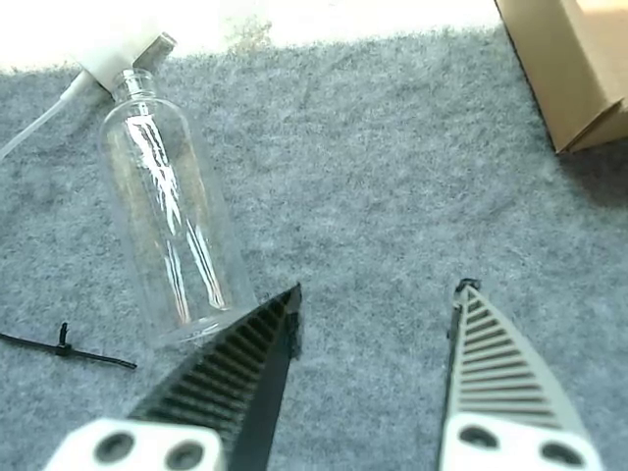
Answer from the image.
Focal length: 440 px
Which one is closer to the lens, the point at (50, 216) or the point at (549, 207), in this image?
point at (549, 207)
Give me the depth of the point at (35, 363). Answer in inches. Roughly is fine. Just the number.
8
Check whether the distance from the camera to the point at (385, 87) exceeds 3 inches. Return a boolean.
true
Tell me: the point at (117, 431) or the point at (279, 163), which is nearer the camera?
point at (117, 431)
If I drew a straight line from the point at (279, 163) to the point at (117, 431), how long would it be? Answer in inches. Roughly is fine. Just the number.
5
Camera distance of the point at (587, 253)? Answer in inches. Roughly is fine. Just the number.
7
